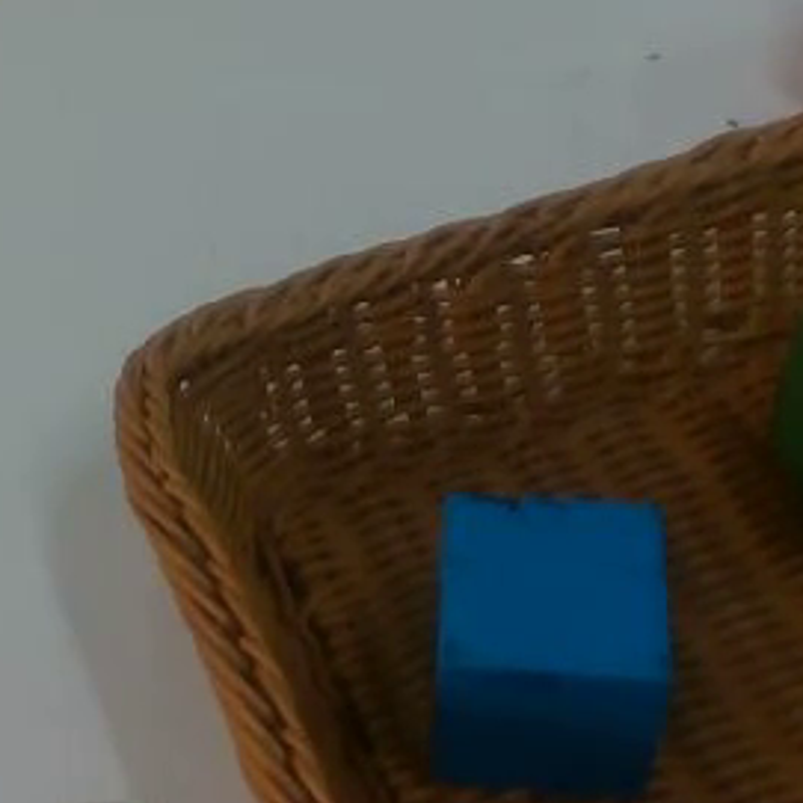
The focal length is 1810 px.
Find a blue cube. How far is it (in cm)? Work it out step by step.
Location: (552, 620)
Edge pixels: (549, 792), (560, 499)
Span in pixels = √((560 − 549)² + (792 − 499)²) = 293 px
True span ≈ 6.8 cm
Depth = focal length × true span / span in pixels = 1810 × 6.8 / 293 = 42.0 cm
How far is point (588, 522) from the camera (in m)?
0.412
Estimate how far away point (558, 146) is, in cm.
58.5
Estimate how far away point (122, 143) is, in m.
0.601
